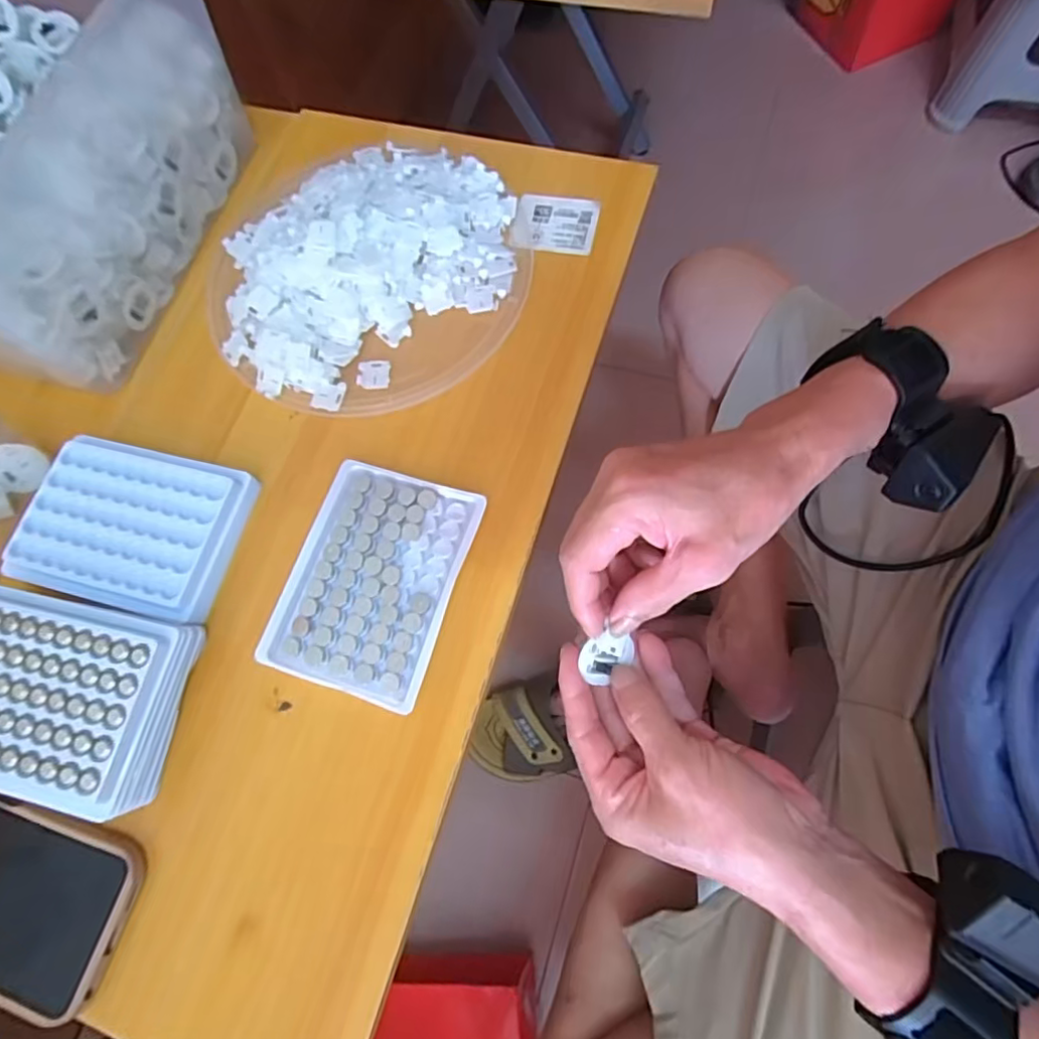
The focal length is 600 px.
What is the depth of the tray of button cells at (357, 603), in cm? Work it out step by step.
Endpoints: (407, 475), (329, 687)
Physical span ~ 13.2 cm
Apparent span = sqrt((407 - 329)**2 + (687 - 475)**2) = 226 px
Depth = focal length * physical span / apparent span = 600 * 13.2 / 226 = 35.0 cm
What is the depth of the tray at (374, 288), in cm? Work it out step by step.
Endpoints: (211, 277), (531, 277)
Physical span ~ 22.2 cm
Apparent span = 531 - 211 = 320 px
Depth = focal length * physical span / apparent span = 600 * 22.2 / 320 = 41.6 cm
